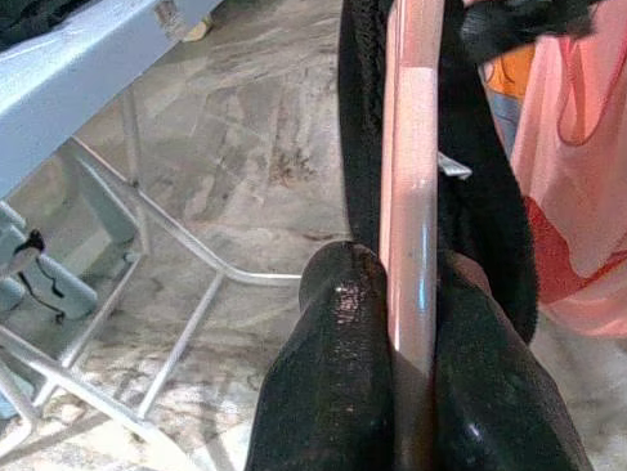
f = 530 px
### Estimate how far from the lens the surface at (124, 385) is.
Depth: 1083 millimetres.

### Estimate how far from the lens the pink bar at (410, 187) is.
Depth: 73 millimetres.

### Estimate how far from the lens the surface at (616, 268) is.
Depth: 613 millimetres.

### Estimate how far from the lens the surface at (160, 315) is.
Depth: 1184 millimetres.

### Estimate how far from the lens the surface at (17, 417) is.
Depth: 1066 millimetres.

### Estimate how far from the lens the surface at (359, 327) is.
Depth: 66 millimetres.

